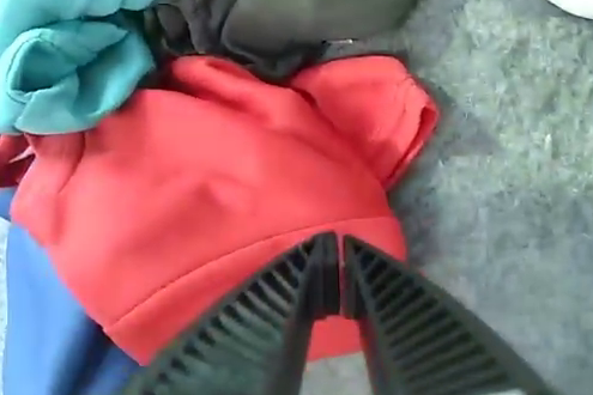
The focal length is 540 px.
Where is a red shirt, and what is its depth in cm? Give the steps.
Location: (157, 207)
Endpoints: (50, 256), (432, 101)
Span in the image = √((432 - 50)² + (256 - 101)²) = 412 px
Real span ≈ 16.5 cm
Depth = focal length × real span / span in the image = 540 × 16.5 / 412 = 21.6 cm
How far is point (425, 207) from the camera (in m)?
0.277
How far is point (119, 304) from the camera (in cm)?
18.9
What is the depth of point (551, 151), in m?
0.266
